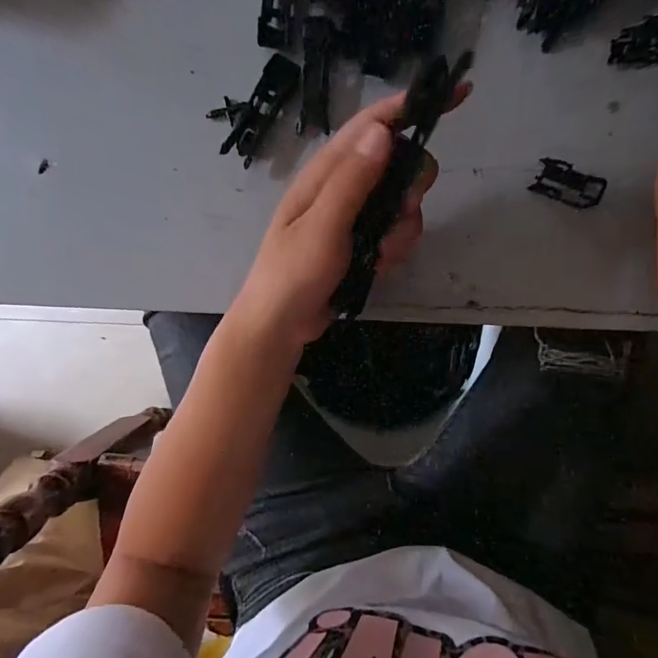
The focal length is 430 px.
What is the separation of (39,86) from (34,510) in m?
0.44

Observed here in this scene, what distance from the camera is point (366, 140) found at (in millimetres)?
190

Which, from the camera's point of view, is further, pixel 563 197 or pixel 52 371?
pixel 52 371

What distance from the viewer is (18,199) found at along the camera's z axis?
329 millimetres

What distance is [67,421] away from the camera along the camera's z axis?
1.11 meters

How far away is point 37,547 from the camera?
0.73m

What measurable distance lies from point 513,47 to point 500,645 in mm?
340

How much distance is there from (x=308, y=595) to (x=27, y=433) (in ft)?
3.50

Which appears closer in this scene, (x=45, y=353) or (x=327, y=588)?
(x=327, y=588)

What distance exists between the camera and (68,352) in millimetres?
1044

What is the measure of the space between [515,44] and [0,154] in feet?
1.17

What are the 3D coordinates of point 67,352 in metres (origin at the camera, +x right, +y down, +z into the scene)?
(-0.640, 0.058, 1.046)

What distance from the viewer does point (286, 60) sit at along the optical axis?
0.26 m

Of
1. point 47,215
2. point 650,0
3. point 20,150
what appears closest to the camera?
point 650,0

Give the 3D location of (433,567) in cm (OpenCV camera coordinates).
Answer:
(8.1, 18.5, 33.0)

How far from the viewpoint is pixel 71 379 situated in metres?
1.06

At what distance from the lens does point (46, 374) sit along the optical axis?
1.05 metres

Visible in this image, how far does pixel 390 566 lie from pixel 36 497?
42.0 centimetres

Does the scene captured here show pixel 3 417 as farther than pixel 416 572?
Yes

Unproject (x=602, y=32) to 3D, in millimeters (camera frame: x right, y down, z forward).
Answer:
(160, -173, 250)

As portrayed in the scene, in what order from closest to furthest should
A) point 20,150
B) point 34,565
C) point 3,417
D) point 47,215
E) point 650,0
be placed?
point 650,0 < point 20,150 < point 47,215 < point 34,565 < point 3,417

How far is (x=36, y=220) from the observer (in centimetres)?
34.7

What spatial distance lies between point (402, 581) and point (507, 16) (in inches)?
15.15
